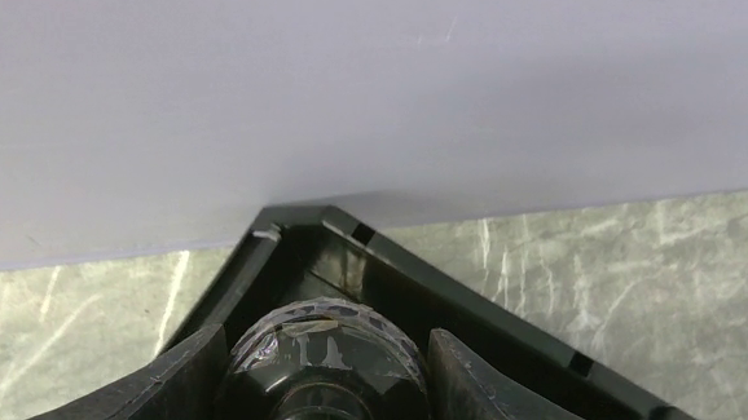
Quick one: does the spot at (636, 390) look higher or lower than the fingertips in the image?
The spot at (636, 390) is lower in the image.

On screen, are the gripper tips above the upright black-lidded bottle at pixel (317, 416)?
Yes.

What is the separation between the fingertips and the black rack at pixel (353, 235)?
It measures 5.3 centimeters.

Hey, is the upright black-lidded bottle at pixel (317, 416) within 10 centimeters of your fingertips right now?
yes

